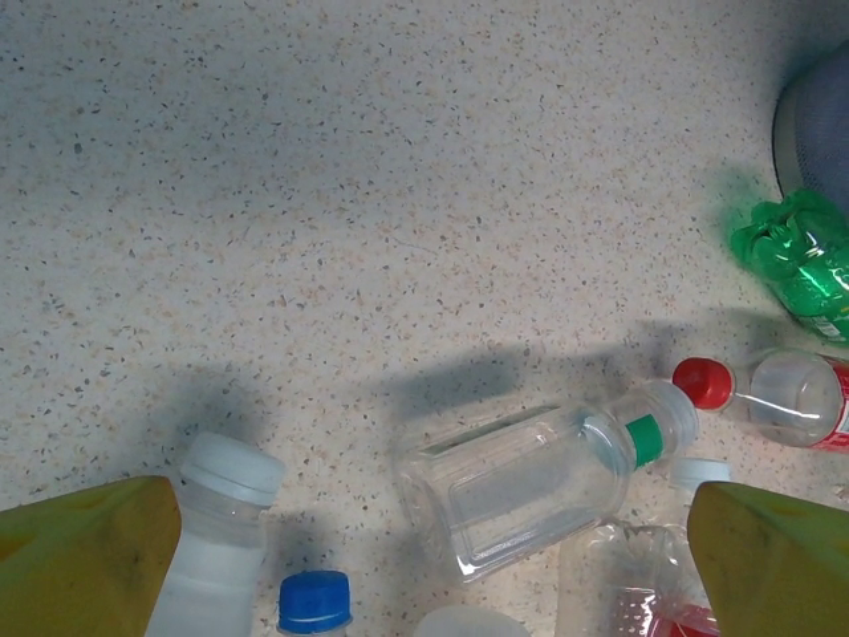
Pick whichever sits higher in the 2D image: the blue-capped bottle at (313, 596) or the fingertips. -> The fingertips
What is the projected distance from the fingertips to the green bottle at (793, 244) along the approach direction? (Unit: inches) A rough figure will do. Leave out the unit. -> 10
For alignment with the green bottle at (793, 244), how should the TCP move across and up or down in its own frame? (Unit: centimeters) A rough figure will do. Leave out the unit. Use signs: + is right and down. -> 23, 4
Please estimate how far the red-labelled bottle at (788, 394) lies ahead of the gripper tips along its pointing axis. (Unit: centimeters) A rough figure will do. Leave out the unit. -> 18
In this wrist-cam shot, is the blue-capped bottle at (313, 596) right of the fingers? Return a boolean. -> False
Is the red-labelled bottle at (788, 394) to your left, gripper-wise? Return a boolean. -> False
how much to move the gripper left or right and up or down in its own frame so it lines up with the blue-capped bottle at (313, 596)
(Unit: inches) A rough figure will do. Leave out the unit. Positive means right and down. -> -2, 5
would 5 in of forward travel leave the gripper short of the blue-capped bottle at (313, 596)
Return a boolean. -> False
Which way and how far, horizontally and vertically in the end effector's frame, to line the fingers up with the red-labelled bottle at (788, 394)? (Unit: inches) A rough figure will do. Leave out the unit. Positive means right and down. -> 8, 4
